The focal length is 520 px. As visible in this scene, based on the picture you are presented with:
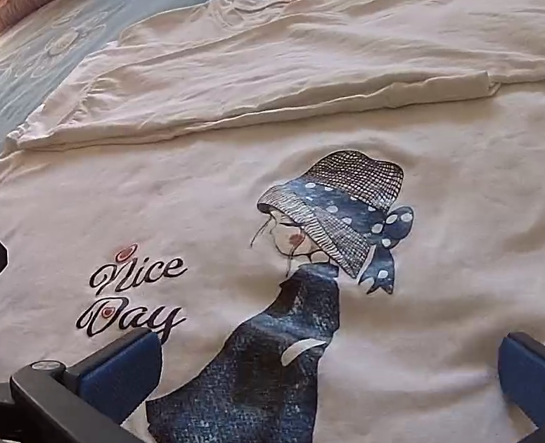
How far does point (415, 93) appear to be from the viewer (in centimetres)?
24.1

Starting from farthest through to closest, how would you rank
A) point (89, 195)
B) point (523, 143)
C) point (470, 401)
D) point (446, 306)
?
point (89, 195), point (523, 143), point (446, 306), point (470, 401)

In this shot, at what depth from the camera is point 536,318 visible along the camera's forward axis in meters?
0.14

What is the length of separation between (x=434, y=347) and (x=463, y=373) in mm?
14

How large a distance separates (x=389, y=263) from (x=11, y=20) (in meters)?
1.49

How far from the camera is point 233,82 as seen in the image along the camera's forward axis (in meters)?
0.33

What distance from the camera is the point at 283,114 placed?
27.8cm

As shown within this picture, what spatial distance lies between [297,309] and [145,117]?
0.689 ft

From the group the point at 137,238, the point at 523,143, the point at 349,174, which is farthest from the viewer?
the point at 137,238

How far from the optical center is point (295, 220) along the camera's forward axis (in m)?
0.22

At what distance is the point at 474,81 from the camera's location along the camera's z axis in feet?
0.73

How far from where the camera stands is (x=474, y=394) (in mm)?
136

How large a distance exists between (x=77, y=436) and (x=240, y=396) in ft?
0.35

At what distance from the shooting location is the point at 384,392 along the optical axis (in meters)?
0.15

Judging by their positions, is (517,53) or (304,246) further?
(517,53)

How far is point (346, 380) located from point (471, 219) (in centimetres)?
7.5

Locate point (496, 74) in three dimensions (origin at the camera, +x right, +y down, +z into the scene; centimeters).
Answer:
(10.5, -7.0, 22.6)

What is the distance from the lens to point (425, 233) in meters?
0.19

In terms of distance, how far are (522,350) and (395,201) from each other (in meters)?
0.10

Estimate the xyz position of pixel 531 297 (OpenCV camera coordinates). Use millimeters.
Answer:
(80, 24, 149)

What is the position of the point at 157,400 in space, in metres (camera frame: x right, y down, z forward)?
(-0.044, 0.066, 0.184)

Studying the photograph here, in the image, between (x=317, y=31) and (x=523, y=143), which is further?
(x=317, y=31)
